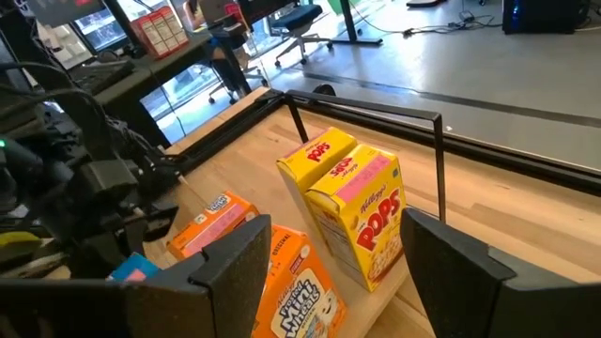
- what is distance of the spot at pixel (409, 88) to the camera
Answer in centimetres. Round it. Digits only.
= 242
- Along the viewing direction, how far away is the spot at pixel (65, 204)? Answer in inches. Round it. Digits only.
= 12
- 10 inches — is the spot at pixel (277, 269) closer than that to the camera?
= yes
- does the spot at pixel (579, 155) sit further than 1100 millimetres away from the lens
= yes
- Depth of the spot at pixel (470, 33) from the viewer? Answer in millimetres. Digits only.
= 2801
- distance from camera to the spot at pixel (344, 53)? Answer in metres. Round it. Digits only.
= 3.46
